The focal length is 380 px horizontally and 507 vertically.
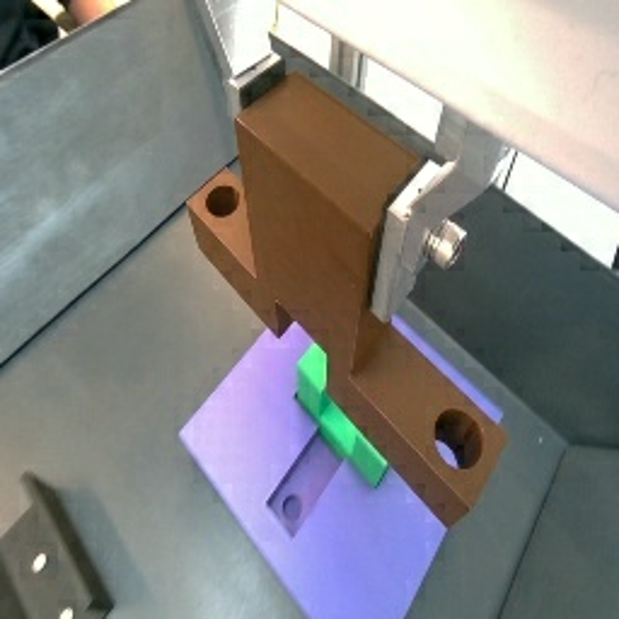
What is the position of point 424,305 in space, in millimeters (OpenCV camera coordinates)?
(157, -3, 486)

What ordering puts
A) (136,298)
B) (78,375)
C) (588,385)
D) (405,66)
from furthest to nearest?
(136,298) → (78,375) → (588,385) → (405,66)

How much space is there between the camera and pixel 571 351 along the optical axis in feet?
1.24

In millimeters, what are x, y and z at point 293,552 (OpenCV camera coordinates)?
(-8, 158, 325)

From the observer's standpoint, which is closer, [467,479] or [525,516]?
[467,479]

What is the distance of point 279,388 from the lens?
389mm

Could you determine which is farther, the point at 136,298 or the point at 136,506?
the point at 136,298

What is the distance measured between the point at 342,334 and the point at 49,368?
44.6 cm

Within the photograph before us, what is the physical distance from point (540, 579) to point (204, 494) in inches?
12.98

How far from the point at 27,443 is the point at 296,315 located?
15.90 inches

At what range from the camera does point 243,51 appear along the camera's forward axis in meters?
0.13

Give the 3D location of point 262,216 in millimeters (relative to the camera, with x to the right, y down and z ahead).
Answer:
(-16, -28, 150)

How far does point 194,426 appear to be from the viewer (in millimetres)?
370

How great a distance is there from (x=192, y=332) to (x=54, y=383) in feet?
0.54

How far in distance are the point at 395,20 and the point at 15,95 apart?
0.53 metres

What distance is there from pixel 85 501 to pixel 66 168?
1.010 ft

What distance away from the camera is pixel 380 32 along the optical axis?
0.08 meters

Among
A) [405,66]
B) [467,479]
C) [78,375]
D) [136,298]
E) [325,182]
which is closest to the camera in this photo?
[405,66]

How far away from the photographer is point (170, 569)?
1.203 feet

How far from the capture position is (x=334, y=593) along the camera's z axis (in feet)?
1.02

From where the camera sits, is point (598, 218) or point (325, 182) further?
point (598, 218)

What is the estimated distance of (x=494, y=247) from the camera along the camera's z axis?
40.1cm

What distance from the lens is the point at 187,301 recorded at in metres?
0.49
